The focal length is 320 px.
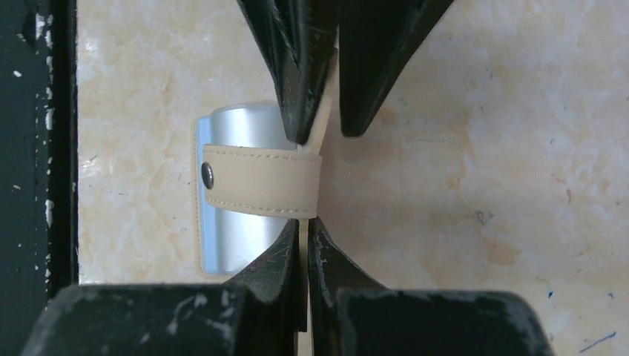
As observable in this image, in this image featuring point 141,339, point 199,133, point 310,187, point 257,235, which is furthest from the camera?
point 199,133

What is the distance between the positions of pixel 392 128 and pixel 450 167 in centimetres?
4.4

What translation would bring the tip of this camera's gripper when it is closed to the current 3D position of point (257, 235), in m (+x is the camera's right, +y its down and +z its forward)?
(-0.029, 0.011, 0.036)

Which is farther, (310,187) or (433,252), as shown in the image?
(433,252)

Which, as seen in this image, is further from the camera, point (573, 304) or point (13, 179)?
point (13, 179)

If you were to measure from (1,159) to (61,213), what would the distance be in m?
0.056

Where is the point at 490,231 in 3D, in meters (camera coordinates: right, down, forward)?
(0.110, 0.032, 0.199)

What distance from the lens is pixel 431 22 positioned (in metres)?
0.106

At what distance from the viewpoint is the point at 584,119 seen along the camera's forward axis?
0.648ft

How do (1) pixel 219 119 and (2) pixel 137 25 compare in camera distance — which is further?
(2) pixel 137 25

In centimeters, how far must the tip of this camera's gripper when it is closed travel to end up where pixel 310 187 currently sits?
4.9

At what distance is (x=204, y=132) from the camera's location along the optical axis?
20.2 centimetres

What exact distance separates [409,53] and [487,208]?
0.130 m

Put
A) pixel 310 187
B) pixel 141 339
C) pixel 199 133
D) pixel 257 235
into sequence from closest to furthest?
pixel 141 339
pixel 310 187
pixel 257 235
pixel 199 133

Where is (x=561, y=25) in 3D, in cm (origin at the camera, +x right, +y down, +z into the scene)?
(15.6, -9.8, 20.0)

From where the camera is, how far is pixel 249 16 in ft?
0.402

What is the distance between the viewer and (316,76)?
105 mm

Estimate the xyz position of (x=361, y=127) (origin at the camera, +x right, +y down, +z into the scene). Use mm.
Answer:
(20, -23, 140)

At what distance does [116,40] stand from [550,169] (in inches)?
11.71

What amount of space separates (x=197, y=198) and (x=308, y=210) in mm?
132

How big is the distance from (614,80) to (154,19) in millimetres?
300

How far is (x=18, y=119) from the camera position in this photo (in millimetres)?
219

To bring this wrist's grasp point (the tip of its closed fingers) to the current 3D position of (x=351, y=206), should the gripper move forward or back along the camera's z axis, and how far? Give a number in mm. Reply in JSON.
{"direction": "forward", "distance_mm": 55}

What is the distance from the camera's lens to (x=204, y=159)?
0.367 feet

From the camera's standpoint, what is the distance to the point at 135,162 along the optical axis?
0.214 meters

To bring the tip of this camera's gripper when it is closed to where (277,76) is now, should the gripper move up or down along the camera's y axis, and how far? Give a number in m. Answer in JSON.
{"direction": "up", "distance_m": 0.061}

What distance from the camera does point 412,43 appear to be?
109mm
